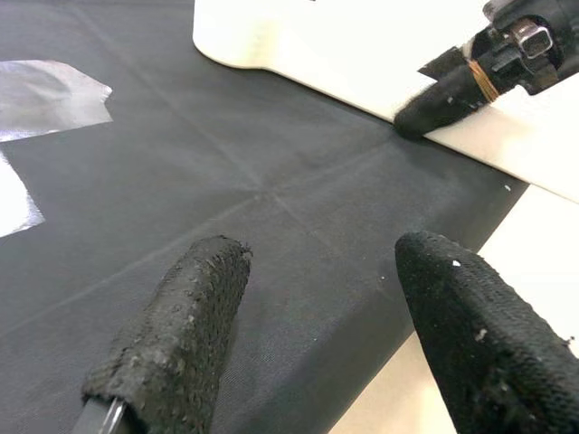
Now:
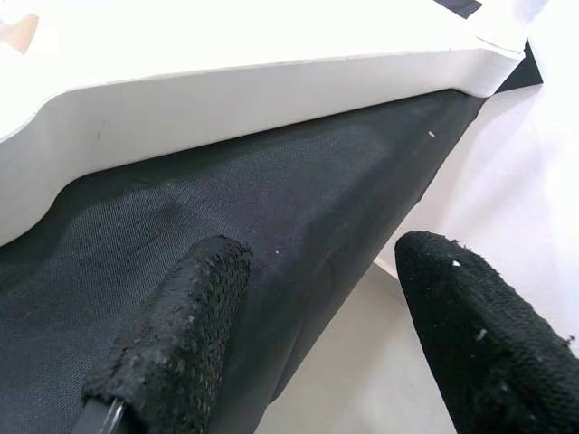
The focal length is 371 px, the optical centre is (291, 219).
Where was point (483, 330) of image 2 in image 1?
on the gripper
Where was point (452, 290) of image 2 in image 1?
on the gripper
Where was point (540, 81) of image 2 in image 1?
out of view
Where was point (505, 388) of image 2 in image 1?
on the gripper
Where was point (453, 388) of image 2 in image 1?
on the gripper
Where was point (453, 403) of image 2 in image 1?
on the gripper
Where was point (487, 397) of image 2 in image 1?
on the gripper
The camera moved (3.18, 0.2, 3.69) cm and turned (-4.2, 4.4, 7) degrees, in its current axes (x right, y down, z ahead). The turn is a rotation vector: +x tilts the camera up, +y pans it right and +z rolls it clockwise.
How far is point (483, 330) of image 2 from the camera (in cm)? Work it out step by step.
In image 1: it moves with the camera, so can't triangulate
Depth by eye ≈ 6.3 cm
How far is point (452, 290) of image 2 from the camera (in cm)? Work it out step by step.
In image 1: it moves with the camera, so can't triangulate
Depth by eye ≈ 7.3 cm
